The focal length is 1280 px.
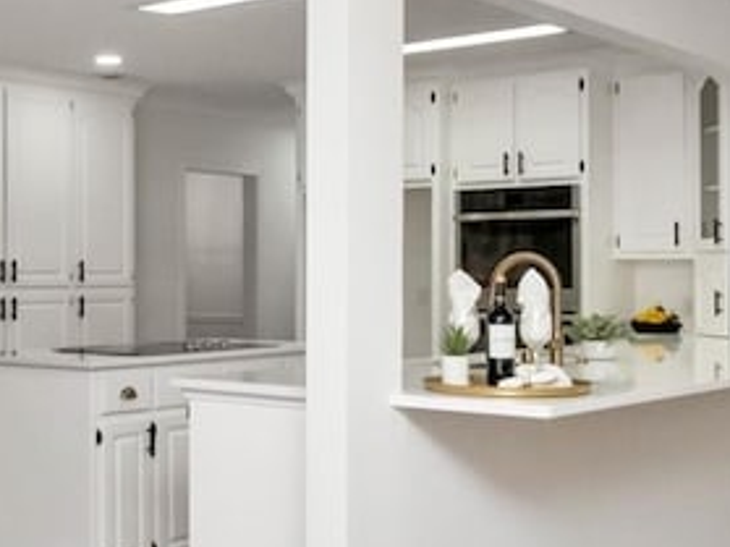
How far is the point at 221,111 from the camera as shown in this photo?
8.49 m

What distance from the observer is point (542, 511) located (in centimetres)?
383

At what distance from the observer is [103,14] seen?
535 centimetres

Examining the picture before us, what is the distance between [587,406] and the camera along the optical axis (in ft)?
10.2

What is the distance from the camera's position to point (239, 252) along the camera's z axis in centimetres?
929

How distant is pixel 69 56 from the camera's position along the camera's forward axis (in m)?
6.34

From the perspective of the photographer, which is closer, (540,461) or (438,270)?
(540,461)

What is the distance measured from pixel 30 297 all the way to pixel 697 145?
352cm

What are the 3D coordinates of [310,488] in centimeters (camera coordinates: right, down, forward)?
(-14, 52, 313)

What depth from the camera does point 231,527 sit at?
3.55 m

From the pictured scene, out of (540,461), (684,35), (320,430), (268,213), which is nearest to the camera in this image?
(320,430)

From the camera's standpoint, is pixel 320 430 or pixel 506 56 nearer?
pixel 320 430

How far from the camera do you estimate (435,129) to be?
22.6ft

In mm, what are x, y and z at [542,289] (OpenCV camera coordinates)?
(492, 45, 3686)

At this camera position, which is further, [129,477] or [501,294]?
[129,477]

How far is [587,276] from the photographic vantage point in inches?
255

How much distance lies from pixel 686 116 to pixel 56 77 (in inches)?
129

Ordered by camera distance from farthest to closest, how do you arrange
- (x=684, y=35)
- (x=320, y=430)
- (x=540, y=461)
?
(x=684, y=35)
(x=540, y=461)
(x=320, y=430)

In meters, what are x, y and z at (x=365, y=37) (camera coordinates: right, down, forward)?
(0.00, -0.57, 3.15)

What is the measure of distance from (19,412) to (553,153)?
10.1ft

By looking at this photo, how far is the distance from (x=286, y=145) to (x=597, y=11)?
5.18m

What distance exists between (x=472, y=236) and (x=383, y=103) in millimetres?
3617

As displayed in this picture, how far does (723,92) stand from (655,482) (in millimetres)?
2442
